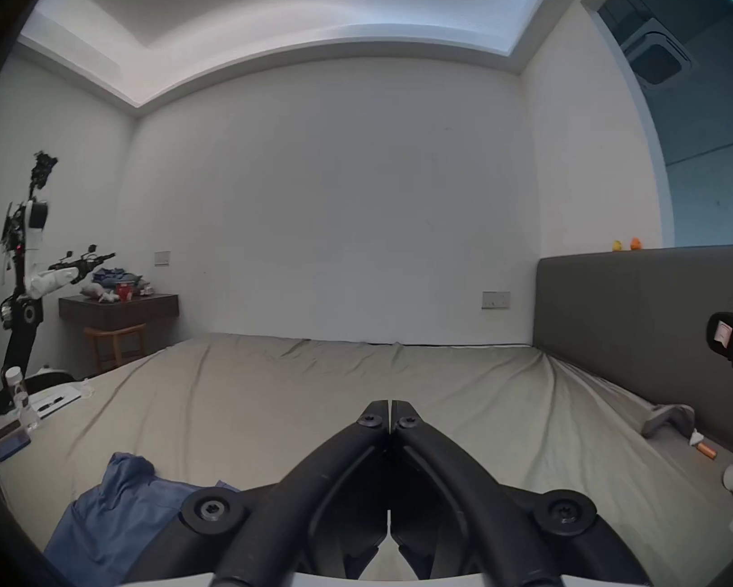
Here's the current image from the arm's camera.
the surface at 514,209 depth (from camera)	1.24 metres
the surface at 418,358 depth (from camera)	1.11 metres
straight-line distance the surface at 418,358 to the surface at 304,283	0.71 metres
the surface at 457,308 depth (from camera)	1.31 metres
